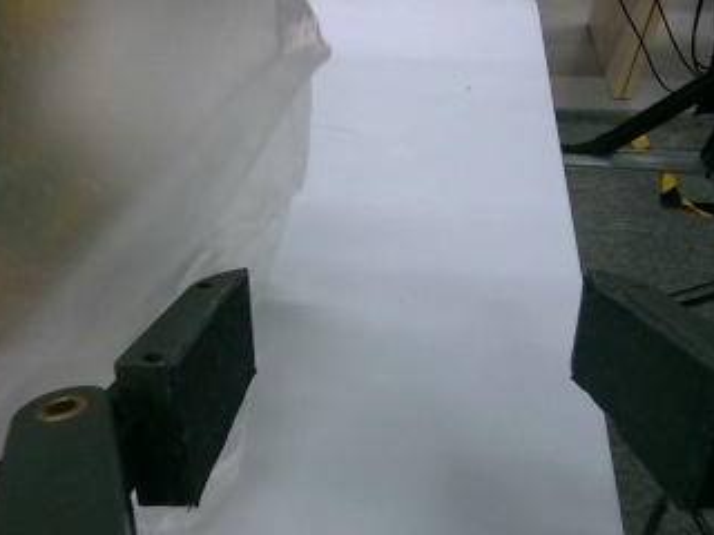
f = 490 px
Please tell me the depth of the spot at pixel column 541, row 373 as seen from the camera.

Estimated at 0.153 meters.

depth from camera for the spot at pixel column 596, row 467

The camera is 0.133 meters from the spot at pixel column 596, row 467.

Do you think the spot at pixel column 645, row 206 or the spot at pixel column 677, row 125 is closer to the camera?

Going with the spot at pixel column 645, row 206.

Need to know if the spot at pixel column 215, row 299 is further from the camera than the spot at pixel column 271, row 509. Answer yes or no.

No

